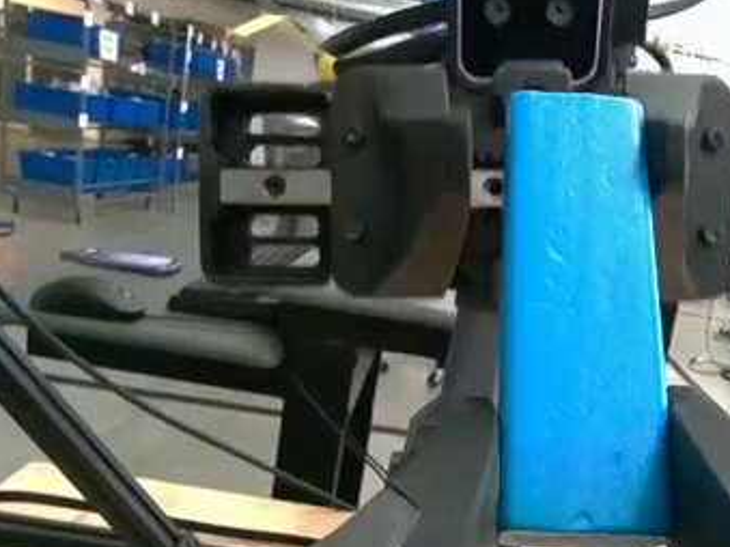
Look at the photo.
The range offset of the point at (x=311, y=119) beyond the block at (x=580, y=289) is 11.5 cm.
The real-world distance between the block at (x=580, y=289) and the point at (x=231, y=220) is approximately 13.4 cm.
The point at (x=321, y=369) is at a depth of 83.2 cm.
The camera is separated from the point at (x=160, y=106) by 560.7 cm.
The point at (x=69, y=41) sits 510.8 cm from the camera.
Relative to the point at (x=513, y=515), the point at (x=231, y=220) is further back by 12.7 cm.
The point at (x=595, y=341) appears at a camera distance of 9.9 cm.
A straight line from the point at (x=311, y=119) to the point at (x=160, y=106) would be 570.9 cm long.
